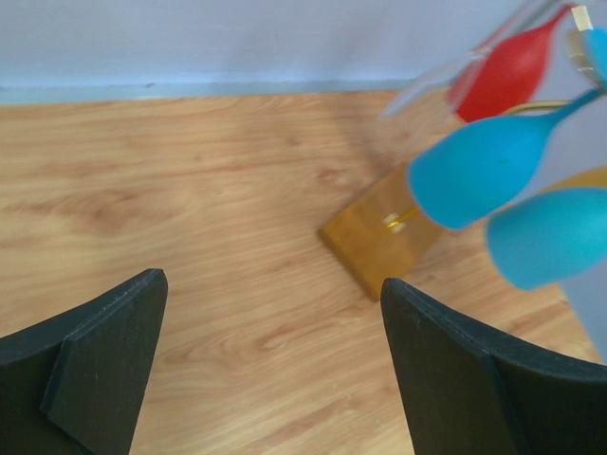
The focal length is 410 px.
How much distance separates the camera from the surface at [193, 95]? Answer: 55.9 centimeters
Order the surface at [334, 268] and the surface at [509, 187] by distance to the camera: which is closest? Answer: the surface at [509, 187]
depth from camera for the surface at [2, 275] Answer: 36.7 centimeters
